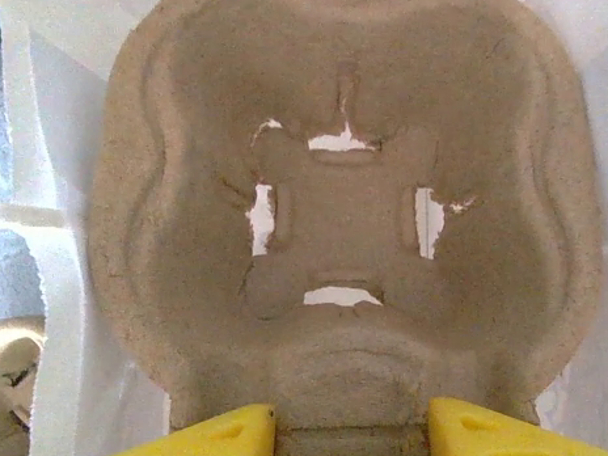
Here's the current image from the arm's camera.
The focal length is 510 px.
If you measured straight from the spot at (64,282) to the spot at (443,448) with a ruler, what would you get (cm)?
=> 6.8 cm
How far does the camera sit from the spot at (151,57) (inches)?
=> 3.7 in
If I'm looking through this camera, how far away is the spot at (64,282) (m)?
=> 0.091 m
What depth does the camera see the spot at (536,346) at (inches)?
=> 3.4 in
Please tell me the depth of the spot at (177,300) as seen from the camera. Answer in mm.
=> 96 mm
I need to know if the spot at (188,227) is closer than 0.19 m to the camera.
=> Yes
